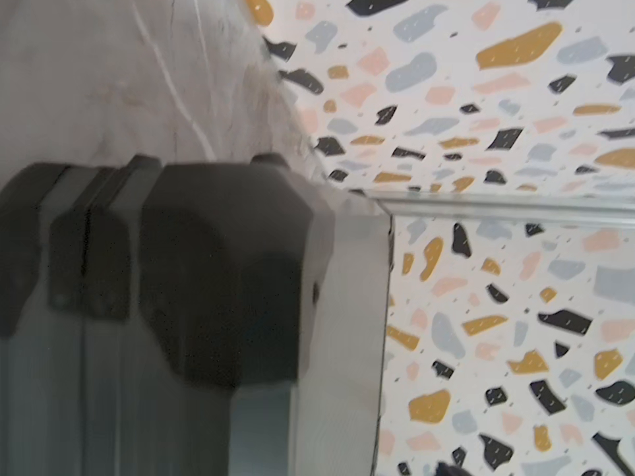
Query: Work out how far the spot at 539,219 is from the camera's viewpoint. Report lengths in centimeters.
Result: 70.3 centimeters.
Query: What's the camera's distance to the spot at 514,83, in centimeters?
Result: 45.0 centimeters.
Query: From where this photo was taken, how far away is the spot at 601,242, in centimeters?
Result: 69.9 centimeters.
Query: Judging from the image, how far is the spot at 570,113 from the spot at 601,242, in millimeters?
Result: 271 millimeters.
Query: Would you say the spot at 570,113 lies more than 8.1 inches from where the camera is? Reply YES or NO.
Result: YES.
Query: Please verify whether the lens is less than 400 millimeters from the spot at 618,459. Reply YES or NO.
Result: NO.
